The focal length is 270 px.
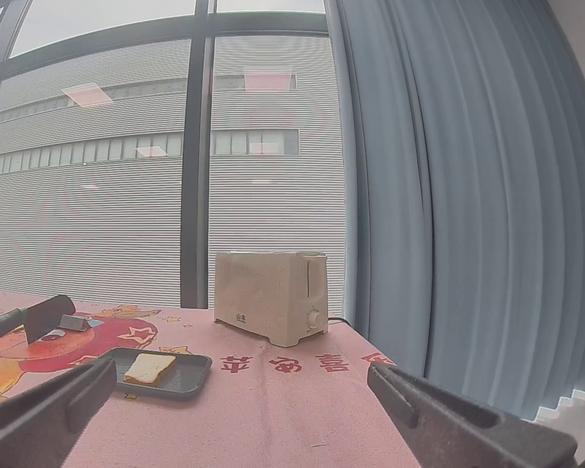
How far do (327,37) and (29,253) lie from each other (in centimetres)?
179.6

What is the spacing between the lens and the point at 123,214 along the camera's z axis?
100.6 centimetres

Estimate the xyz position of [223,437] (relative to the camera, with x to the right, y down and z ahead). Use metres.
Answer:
(-0.055, 0.184, 0.204)

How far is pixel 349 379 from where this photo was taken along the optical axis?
33.4 cm

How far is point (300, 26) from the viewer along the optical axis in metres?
1.095

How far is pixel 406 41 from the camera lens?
37.73 inches

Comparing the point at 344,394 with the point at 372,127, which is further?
the point at 372,127

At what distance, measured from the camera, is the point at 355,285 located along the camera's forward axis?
897 millimetres

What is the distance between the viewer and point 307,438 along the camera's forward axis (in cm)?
21.2

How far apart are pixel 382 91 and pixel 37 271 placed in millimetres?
1678

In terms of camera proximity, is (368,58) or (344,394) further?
(368,58)

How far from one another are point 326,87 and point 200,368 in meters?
1.153

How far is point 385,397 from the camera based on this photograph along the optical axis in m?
0.094

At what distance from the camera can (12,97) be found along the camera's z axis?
3.101ft

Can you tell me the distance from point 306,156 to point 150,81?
799mm

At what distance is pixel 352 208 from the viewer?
0.899 m

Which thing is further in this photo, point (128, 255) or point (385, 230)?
point (128, 255)

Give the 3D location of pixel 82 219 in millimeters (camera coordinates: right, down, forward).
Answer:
(-926, -65, 983)

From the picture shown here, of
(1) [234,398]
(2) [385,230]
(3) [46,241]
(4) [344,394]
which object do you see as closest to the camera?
(1) [234,398]

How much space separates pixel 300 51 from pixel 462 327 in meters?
1.325

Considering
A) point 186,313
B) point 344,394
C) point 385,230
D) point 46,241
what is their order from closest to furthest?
point 344,394 → point 186,313 → point 385,230 → point 46,241

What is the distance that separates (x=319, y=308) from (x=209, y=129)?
0.865 metres

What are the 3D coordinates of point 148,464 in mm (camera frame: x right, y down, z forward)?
(-103, 181, 150)
